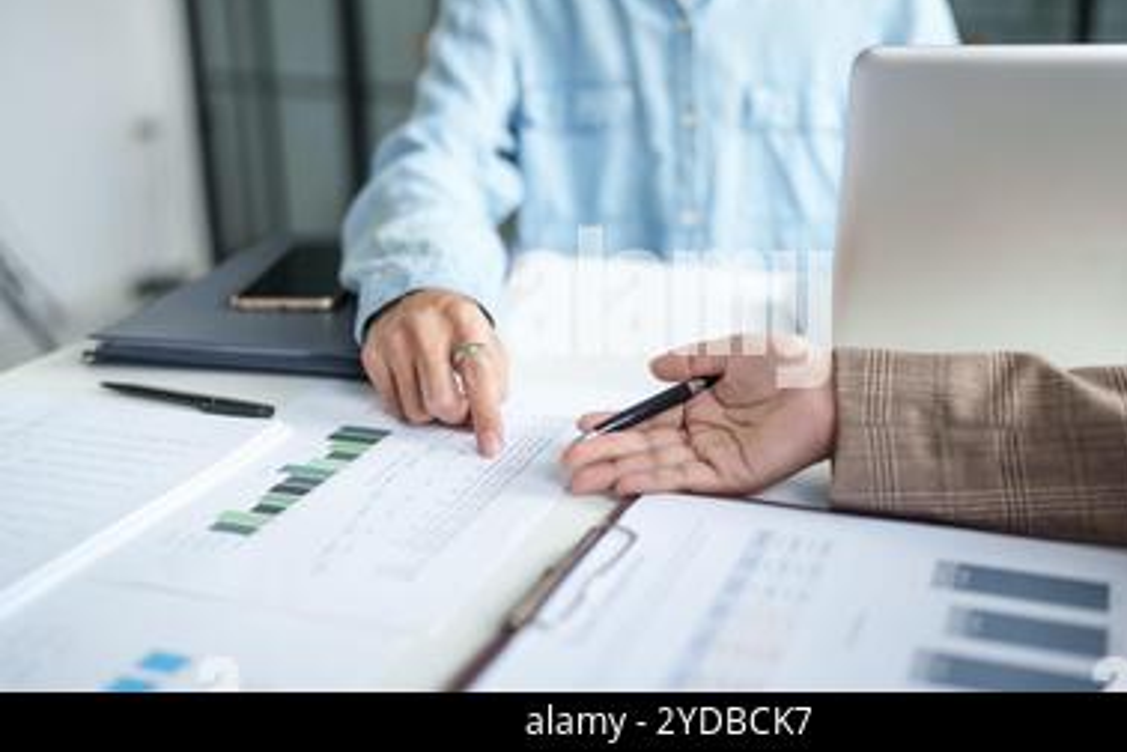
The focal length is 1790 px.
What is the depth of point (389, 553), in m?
1.097
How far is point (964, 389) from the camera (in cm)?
118.0
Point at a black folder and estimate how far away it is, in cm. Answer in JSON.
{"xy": [234, 329], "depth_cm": 145.4}
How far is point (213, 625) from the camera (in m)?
1.026
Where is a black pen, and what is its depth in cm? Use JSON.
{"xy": [195, 401], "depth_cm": 132.5}
